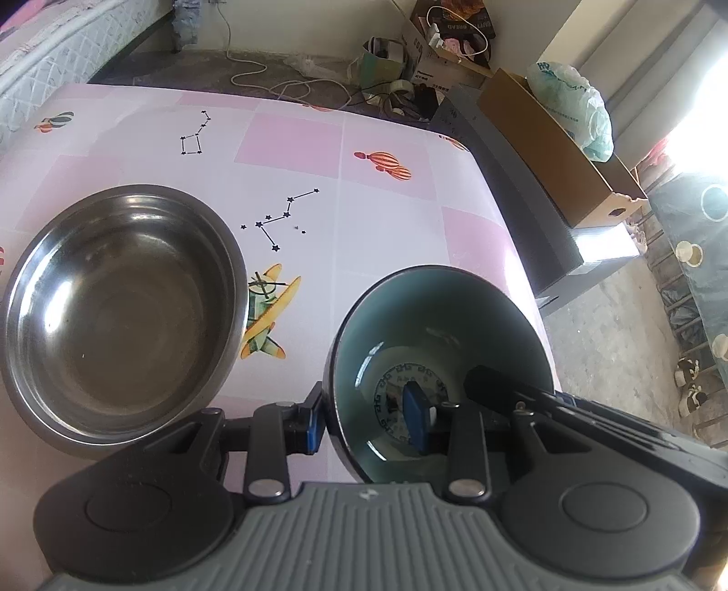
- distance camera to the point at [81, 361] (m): 0.16
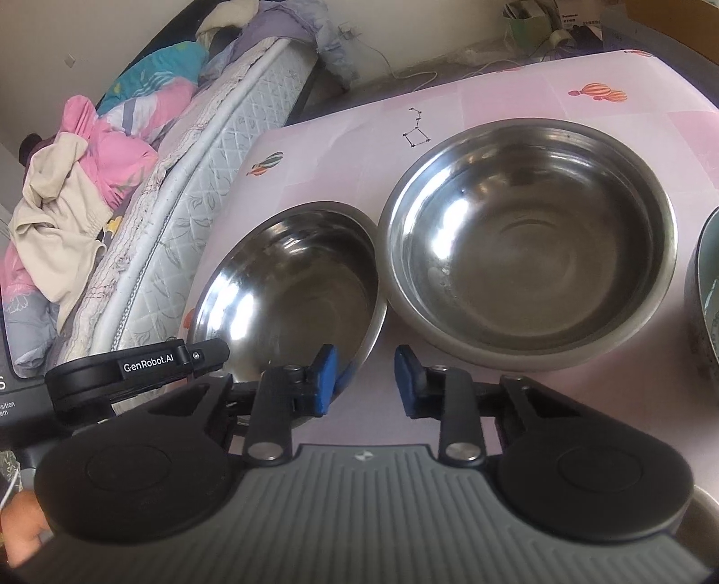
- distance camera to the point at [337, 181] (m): 0.33
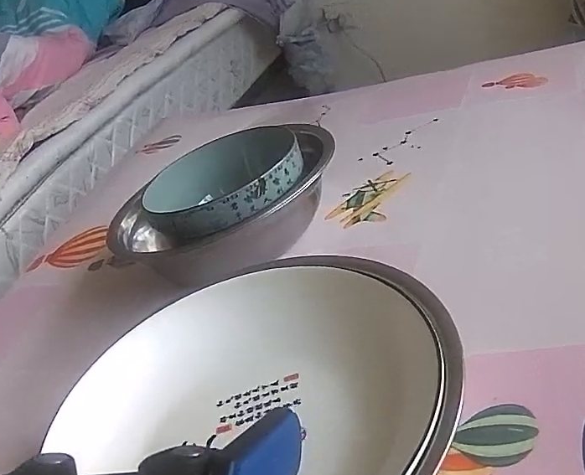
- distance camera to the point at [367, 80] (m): 1.98
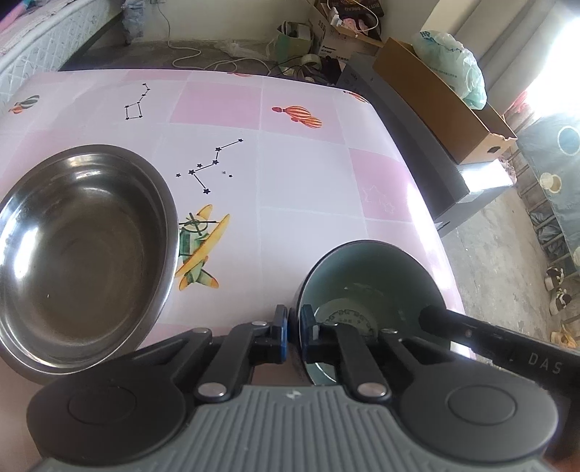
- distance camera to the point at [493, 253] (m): 1.09
